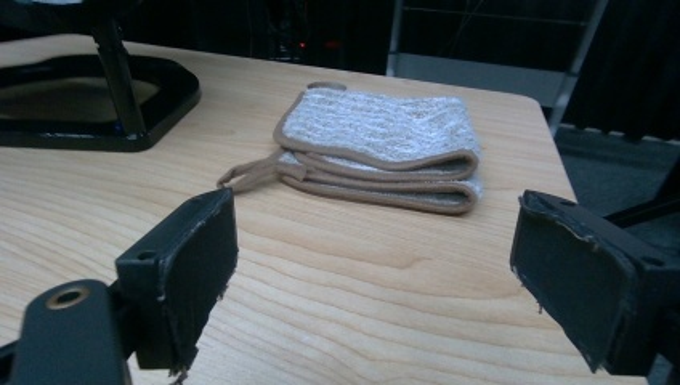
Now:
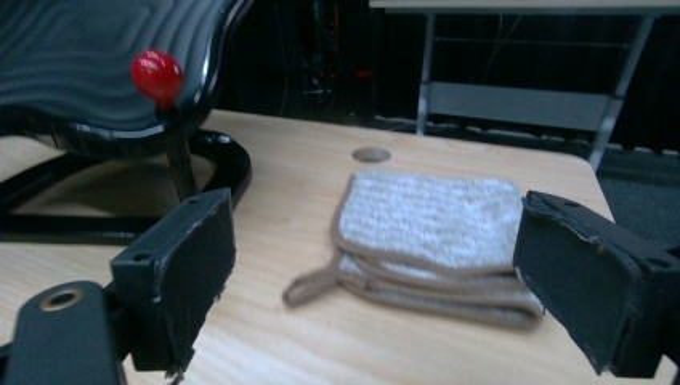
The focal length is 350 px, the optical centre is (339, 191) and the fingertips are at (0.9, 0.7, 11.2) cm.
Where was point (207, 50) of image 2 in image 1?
out of view
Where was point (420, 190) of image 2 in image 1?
[370, 104]
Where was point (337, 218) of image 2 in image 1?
[282, 123]
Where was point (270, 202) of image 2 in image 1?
[216, 119]
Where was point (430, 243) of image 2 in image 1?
[374, 143]
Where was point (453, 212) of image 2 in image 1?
[400, 122]
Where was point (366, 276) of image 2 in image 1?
[306, 168]
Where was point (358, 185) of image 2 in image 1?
[307, 98]
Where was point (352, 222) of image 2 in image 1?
[296, 125]
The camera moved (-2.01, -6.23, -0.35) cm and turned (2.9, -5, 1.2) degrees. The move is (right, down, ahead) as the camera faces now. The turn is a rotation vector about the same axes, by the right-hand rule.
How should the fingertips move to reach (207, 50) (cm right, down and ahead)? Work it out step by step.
Same point in image 1: out of view, so can't triangulate
Depth ≈ 28.3 cm
Right of the camera = (x − centre x) × depth ÷ focal length = (207 − 339) × 28.3 ÷ 350 = -10.7 cm
Down from the camera = (y − centre y) × depth ÷ focal length = (50 − 191) × 28.3 ÷ 350 = -11.4 cm
Offset = (right, down, depth) − fingertips = (-10.7, -11.4, 28.3) − (0.9, 0.7, 11.2) = (-11.6, -12.1, 17.1) cm
Between the fingers? no
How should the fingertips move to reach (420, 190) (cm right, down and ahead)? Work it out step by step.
Same point in image 1: (370, 104)
Lens distortion: small
Without the rotation = (370, 104) rotated by (-2.9, 5, -1.2) degrees = (399, 121)
Parallax in y = 121 − 190 = -69 px
Pixels from centre = 121 − 191 = -70 px
Depth = (focal length × move down − pixels from centre × move ahead) ÷ parallax = (350 × (-6.23) − (-70) × (-0.35)) ÷ (-69) = (-2180.5 − 24.5) ÷ (-69) = -2205 ÷ (-69) = 32.0 cm
Right of the camera ≈ 7.5 cm
Down from the camera ≈ -0.2 cm
Offset = (right, down, depth) − fingertips = (7.5, -0.2, 32.0) − (0.9, 0.7, 11.2) = (6.6, -0.9, 20.8) cm
Between the fingers? no
